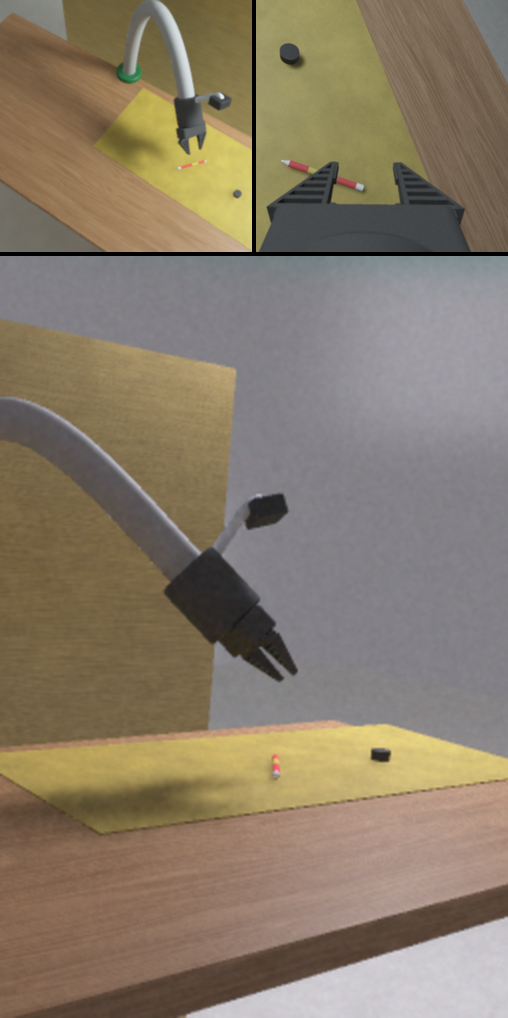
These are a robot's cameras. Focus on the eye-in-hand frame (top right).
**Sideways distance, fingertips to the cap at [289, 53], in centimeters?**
Left: 9.6 centimeters.

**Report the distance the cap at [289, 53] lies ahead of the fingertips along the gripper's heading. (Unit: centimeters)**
15.1 centimeters.

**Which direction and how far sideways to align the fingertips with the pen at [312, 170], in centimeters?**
Left: 6.0 centimeters.

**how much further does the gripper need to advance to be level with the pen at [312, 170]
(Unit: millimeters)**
63 millimeters.

